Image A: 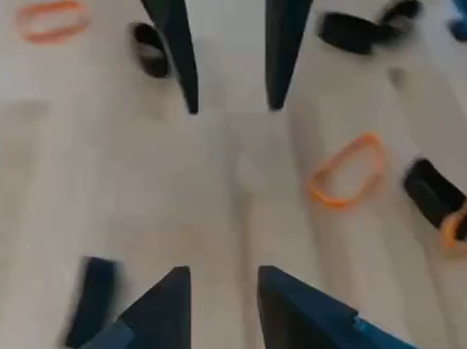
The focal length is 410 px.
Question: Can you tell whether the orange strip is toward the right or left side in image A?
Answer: Right.

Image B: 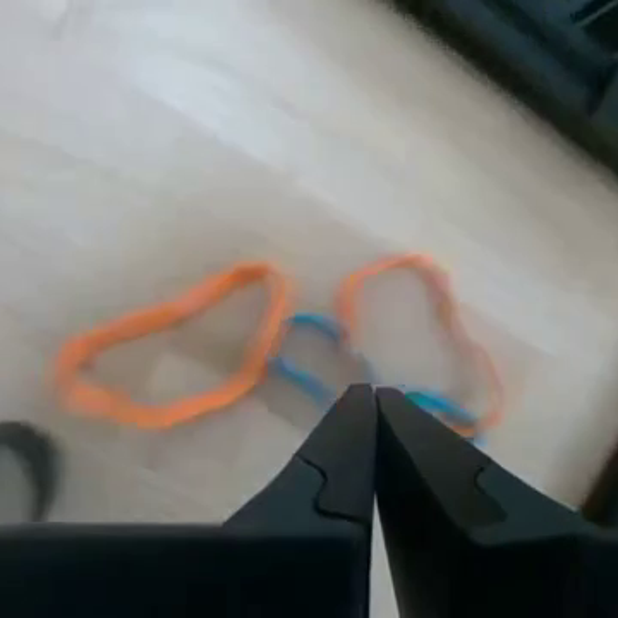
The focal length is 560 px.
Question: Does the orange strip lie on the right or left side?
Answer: Left.

